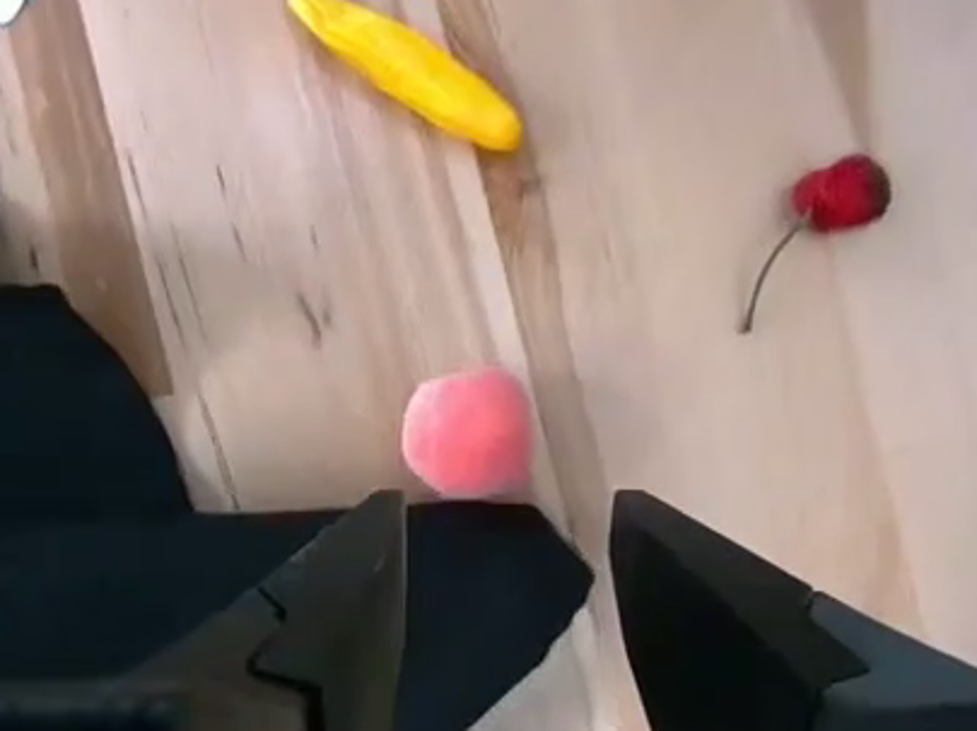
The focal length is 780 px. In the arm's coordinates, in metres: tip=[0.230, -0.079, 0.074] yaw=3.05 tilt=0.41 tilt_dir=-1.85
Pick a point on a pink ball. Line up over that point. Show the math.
Pink ball: pixel (471, 411)
Where the gripper would land: (470, 492)
Error right in the image ≈ 0.000 m
Error up in the image ≈ 0.019 m
Image right, in the arm's axes = (cos(yaw), sin(yaw)) = (cos(3.05), sin(3.05)) = (-0.996, 0.091)
Image up, in the arm's axes = (-sin(yaw), cos(yaw)) = (-0.091, -0.996)
Move = error right * image right + error up * image up = 0.000 * (-0.996, 0.091) + 0.019 * (-0.091, -0.996) = (-0.002, -0.019) m
Goal = tip + move = (0.230, -0.079) + (-0.002, -0.019) = (0.228, -0.098) m
Length of the move = sqrt((-0.002)^2 + (-0.019)^2) = 0.019 m
Lined up before the move (within 0.02 m)? 0.019 < 0.02, so yes
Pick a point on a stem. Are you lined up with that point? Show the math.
Stem: pixel (744, 329)
Where the gripper would land: (470, 492)
Error right in the image ≈ 0.077 m
Error up in the image ≈ 0.041 m
Image right, in the arm's axes = (cos(yaw), sin(yaw)) = (cos(3.05), sin(3.05)) = (-0.996, 0.091)
Image up, in the arm's axes = (-sin(yaw), cos(yaw)) = (-0.091, -0.996)
Move = error right * image right + error up * image up = 0.077 * (-0.996, 0.091) + 0.041 * (-0.091, -0.996) = (-0.080, -0.034) m
Goal = tip + move = (0.230, -0.079) + (-0.080, -0.034) = (0.150, -0.113) m
Length of the move = sqrt((-0.080)^2 + (-0.034)^2) = 0.087 m
Lined up (within 0.02 m)? 0.087 >= 0.02, so no
